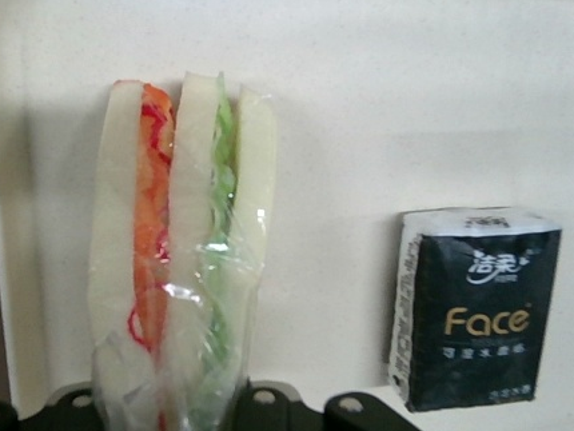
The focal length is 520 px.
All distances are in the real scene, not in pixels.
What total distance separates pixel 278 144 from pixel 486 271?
85 mm

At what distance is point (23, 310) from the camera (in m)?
0.183

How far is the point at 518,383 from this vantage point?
20.2 cm

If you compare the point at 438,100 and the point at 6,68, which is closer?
the point at 6,68

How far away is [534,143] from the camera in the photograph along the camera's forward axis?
8.24 inches

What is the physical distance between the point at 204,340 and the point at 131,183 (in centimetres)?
4.6

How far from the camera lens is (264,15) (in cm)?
17.6

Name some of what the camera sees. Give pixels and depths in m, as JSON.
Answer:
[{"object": "sandwich", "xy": [179, 263], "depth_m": 0.124}]

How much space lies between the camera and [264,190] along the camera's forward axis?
14.1 cm

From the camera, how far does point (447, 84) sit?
0.196 meters

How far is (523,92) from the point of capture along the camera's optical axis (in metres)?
0.203

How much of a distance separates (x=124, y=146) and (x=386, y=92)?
0.328ft

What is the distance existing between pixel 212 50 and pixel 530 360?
16.1 cm

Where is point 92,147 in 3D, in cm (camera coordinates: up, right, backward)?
(2.4, -6.8, -17.6)

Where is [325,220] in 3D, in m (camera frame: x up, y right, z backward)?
(-0.002, 0.014, -0.200)

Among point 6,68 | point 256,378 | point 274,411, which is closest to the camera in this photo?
point 274,411

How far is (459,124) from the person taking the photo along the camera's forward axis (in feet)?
0.659

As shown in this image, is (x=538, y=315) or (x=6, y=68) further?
(x=538, y=315)
